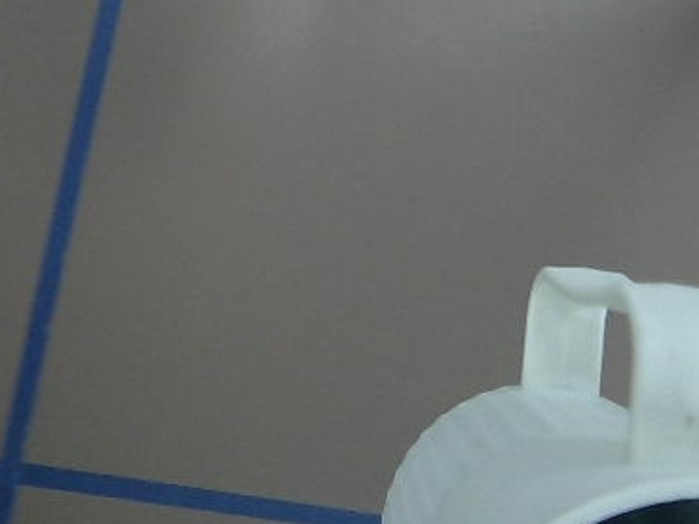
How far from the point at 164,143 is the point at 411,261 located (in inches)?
4.99

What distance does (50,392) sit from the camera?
395mm

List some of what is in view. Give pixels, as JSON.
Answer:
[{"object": "loop handle", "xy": [639, 352]}]

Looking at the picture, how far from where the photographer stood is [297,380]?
40.5cm

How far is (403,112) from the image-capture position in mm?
415

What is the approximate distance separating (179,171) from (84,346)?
3.50 inches

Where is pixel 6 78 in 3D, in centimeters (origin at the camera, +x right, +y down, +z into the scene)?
(-15.7, -8.4, 39.8)

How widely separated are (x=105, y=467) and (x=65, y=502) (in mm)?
22

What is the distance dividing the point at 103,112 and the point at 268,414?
6.19 inches

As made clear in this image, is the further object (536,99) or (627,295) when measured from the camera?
(536,99)

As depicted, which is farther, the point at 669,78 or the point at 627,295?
the point at 669,78

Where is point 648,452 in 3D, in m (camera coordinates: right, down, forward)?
(0.055, 0.035, 0.165)

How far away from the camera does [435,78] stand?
1.368 ft

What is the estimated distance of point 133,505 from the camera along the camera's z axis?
0.396 metres

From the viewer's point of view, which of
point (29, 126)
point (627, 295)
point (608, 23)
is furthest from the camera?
point (608, 23)

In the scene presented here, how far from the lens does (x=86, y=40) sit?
0.402 m

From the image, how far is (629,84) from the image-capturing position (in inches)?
16.78

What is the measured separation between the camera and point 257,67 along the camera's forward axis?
40.9cm
